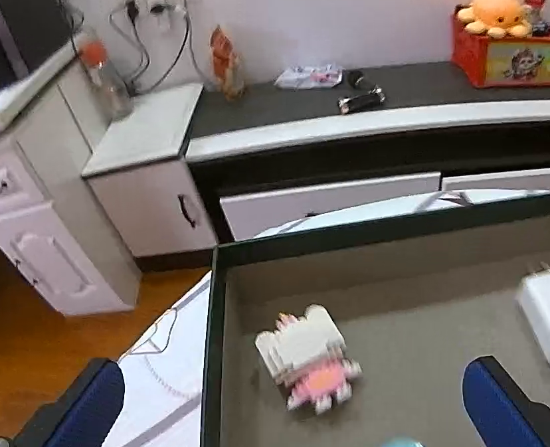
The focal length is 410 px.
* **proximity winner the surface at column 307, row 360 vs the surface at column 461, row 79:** surface at column 307, row 360
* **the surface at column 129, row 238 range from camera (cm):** 120.9
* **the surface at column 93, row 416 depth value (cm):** 8.7
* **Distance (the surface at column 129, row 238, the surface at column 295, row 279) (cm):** 106.8
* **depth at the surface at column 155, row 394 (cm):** 23.2
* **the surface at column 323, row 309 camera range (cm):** 22.7
